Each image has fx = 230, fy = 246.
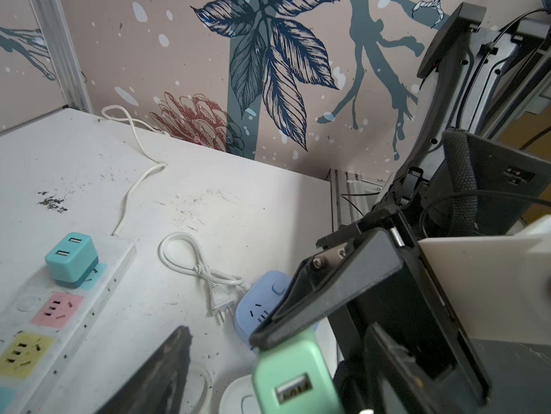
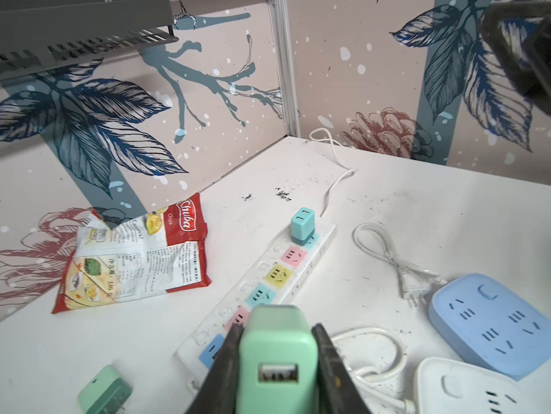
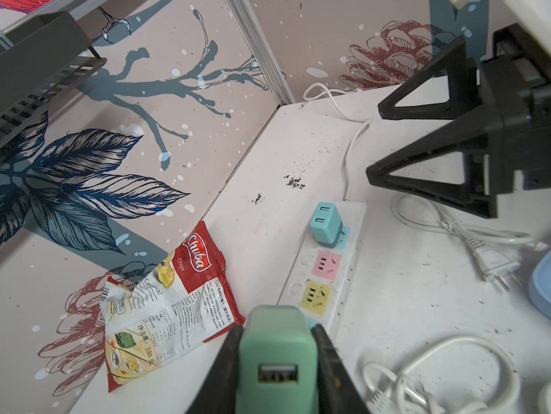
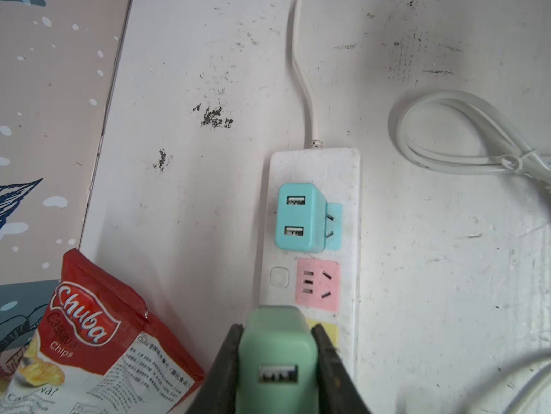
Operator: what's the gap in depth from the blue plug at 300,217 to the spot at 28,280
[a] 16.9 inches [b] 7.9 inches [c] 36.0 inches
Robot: b
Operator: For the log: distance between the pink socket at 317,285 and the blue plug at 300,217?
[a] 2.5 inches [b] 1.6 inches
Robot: a
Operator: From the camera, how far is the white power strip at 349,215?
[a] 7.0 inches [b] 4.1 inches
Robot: a
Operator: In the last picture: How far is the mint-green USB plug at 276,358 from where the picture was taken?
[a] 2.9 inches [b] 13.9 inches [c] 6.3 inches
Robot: a
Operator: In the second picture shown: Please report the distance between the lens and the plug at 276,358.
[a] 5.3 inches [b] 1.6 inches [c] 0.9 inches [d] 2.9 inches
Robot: d
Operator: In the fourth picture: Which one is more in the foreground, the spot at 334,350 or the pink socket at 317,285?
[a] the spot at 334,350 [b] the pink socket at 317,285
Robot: a
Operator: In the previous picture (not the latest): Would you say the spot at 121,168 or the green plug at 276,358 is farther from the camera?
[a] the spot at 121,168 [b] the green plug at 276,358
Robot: a
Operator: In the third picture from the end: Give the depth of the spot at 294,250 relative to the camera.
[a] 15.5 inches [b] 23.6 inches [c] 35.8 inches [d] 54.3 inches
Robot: a
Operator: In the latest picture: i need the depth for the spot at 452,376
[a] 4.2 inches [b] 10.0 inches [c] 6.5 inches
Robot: c
